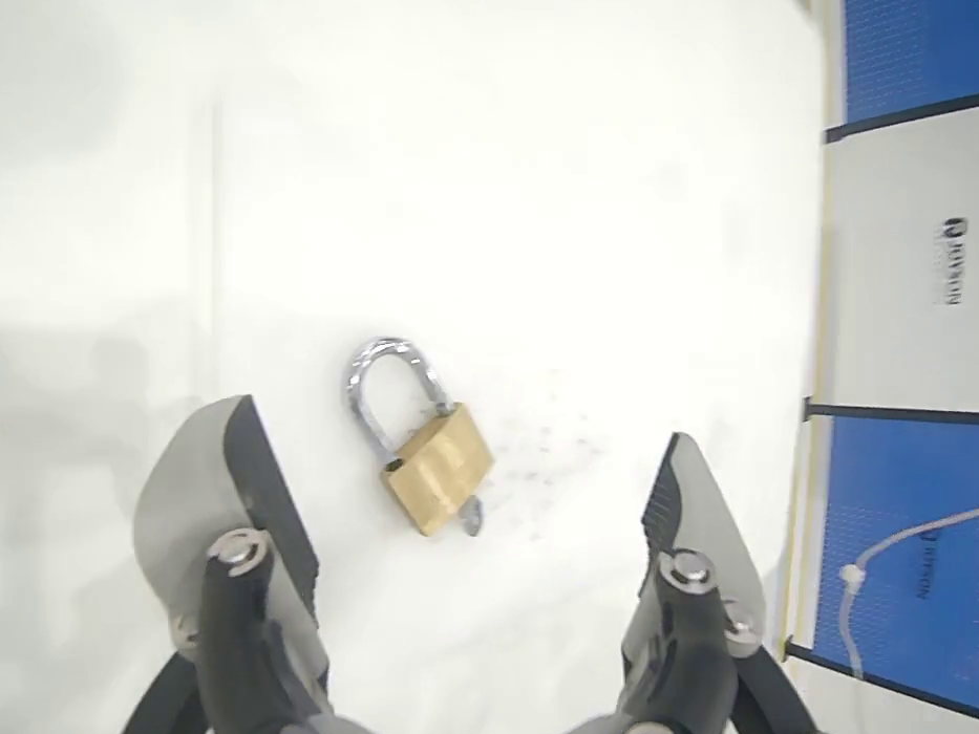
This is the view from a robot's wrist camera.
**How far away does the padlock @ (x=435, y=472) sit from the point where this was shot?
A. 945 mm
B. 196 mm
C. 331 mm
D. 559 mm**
B.

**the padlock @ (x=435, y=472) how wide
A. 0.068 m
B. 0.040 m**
B.

